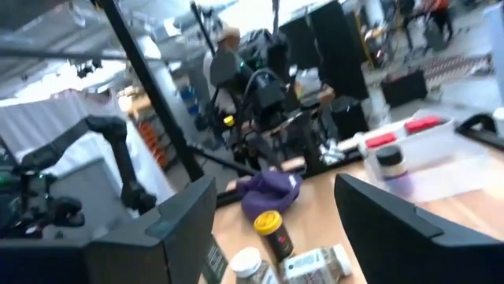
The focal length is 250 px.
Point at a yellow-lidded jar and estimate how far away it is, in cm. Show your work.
Location: (268, 223)
Opposite edges: (262, 214), (290, 256)
Span in the image = sqrt((290 - 262)^2 + (256 - 214)^2) = 50 px
True span ≈ 8.7 cm
Distance from the camera = focal length * true span / span in the image = 250 * 8.7 / 50 = 43.5 cm
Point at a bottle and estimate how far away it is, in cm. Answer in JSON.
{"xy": [254, 272], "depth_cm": 36.7}
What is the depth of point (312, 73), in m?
2.524
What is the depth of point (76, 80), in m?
4.044
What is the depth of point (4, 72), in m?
3.496
